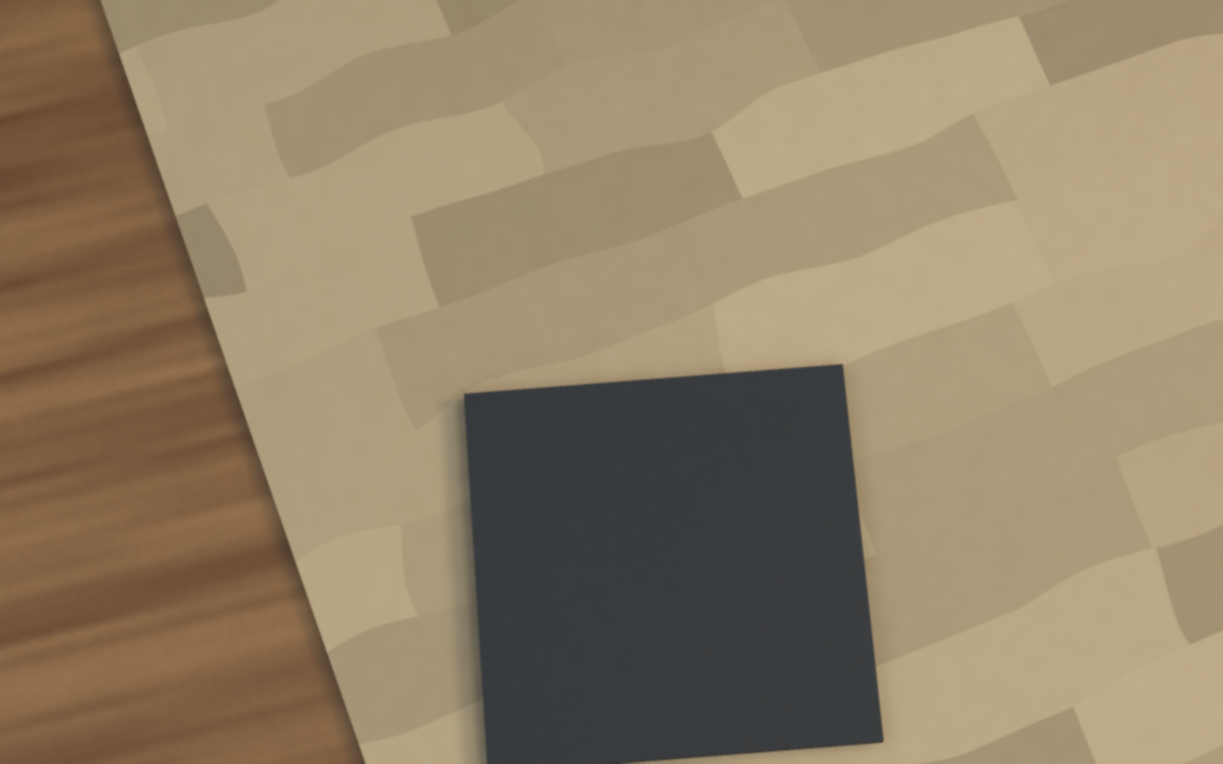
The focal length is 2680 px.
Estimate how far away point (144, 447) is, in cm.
43.4
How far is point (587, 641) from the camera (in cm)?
42.0
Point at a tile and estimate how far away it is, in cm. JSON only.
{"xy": [670, 568], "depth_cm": 42.3}
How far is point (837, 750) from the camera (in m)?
0.416
